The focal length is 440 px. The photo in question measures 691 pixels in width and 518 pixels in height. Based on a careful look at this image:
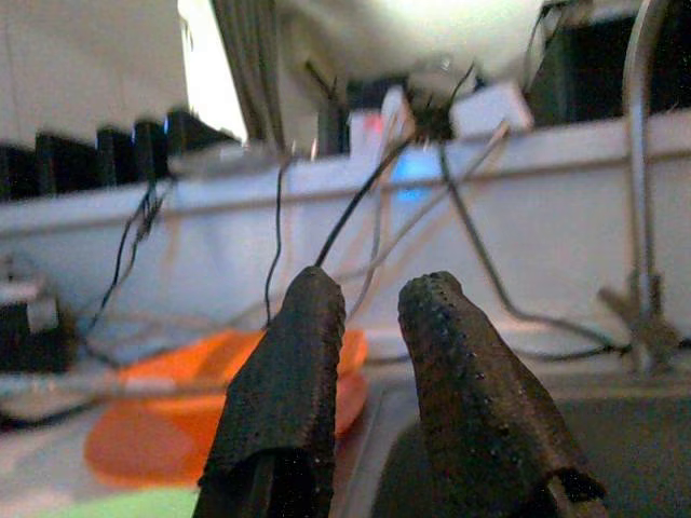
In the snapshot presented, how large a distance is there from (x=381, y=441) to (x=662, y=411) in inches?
9.52

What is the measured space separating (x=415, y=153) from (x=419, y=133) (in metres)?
0.029

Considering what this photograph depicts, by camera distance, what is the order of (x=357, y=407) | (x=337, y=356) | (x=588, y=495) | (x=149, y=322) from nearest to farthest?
(x=588, y=495) < (x=337, y=356) < (x=357, y=407) < (x=149, y=322)

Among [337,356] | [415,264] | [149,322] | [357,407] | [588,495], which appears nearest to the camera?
[588,495]

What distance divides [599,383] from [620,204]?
7.41 inches

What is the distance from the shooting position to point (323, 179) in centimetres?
49.6

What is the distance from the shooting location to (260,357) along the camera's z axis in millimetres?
72

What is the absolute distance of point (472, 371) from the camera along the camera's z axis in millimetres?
67

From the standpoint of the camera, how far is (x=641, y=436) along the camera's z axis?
1.192ft

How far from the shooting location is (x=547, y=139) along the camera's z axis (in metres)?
0.437

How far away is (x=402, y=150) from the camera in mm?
471

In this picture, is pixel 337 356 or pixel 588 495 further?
pixel 337 356

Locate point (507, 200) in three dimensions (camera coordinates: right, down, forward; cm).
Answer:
(17.6, -6.1, 46.8)

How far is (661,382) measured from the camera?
37.6 cm

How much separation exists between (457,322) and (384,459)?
0.270m

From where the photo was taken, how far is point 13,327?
51.6 cm

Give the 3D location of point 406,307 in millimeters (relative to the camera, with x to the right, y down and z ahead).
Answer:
(14, 12, 102)

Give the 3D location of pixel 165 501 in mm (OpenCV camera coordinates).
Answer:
(-97, 132, 230)

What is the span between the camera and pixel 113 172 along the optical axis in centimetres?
63.4

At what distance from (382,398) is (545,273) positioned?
224mm

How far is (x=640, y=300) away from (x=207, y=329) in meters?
0.478

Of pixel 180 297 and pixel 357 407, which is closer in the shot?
pixel 357 407

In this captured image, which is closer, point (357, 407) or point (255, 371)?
point (255, 371)
